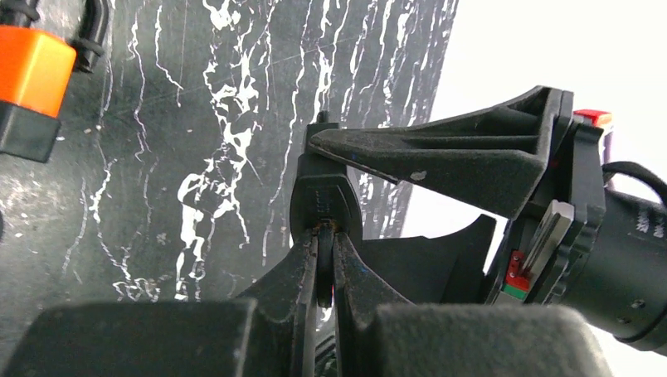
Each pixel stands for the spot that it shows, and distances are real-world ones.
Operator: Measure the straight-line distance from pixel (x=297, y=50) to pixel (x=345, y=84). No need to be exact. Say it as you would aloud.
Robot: nine centimetres
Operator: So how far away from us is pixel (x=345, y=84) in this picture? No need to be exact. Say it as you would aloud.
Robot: thirty-seven centimetres
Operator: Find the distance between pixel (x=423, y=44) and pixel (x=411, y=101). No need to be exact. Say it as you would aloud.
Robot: nine centimetres
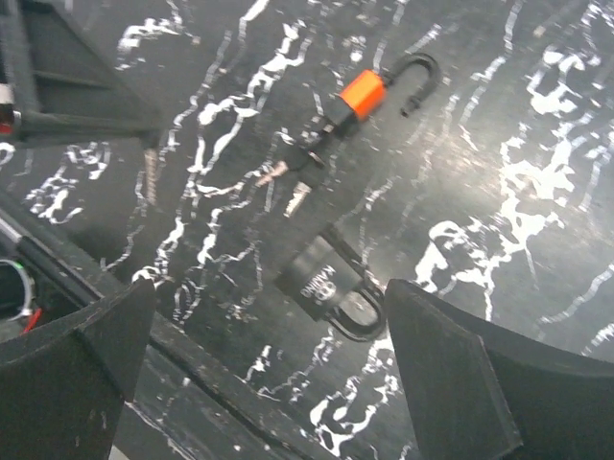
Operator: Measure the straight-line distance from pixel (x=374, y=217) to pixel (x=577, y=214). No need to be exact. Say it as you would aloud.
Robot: fourteen centimetres
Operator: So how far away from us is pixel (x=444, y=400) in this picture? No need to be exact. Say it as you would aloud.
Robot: ten centimetres
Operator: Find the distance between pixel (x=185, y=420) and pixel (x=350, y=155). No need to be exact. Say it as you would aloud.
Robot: twenty-nine centimetres
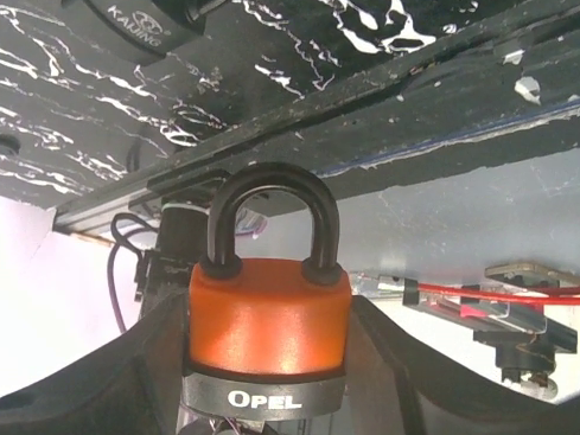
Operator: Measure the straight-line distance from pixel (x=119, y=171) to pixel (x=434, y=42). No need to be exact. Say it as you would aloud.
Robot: thirty-six centimetres
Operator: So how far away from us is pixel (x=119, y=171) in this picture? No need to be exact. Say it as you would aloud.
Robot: fifty-three centimetres
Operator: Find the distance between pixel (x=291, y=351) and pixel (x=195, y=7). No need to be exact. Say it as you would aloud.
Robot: twenty centimetres
